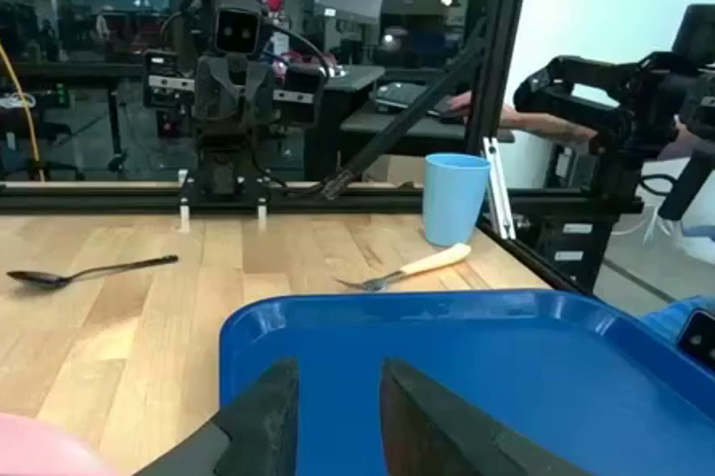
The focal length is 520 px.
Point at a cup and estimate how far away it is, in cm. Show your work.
Pixel: (457, 171)
Edges: (423, 197), (482, 202)
Size in pixels = sqrt((482 - 423)^2 + (202 - 197)^2) = 59 px
True size: about 7.3 cm
Distance from the camera = focal length * true size / size in pixels = 520 * 7.3 / 59 = 64.3 cm
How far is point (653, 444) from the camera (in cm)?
33.7
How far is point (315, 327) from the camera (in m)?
0.46
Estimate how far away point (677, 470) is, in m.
0.32
